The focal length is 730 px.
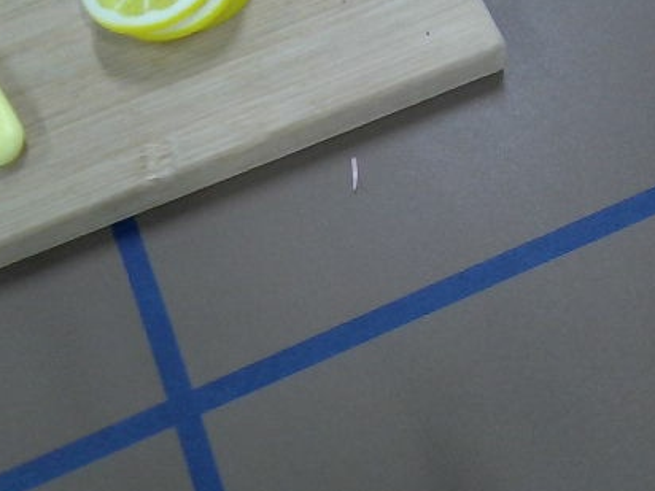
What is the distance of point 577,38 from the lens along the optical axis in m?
0.297

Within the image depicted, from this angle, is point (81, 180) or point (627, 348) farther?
point (81, 180)

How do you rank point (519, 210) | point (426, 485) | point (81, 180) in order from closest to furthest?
point (426, 485) < point (519, 210) < point (81, 180)

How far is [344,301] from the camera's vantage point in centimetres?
27.5

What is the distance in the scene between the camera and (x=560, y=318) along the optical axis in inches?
10.12

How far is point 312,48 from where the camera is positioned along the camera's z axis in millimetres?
299

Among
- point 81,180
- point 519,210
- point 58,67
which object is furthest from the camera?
point 58,67

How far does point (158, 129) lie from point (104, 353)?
90mm

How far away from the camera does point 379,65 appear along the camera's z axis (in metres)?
0.291

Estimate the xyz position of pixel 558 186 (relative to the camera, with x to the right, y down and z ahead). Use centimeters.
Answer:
(8.8, -2.2, 27.5)

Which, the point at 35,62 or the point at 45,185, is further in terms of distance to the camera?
the point at 35,62

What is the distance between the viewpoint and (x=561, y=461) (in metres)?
0.240

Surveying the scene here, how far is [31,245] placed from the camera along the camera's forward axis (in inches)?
11.77

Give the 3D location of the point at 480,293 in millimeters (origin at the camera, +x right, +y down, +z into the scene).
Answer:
(56, 17, 266)

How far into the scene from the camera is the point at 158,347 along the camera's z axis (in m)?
0.282

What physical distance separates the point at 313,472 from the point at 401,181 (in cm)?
11.5

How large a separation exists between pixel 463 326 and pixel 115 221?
144 mm

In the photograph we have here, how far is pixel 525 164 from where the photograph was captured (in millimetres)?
281

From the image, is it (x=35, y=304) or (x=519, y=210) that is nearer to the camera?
(x=519, y=210)

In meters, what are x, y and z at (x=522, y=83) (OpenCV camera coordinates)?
(0.078, -0.065, 0.294)

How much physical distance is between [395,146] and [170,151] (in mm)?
88

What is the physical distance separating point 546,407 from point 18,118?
23.7 centimetres

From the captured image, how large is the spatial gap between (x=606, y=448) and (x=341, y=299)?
107 mm
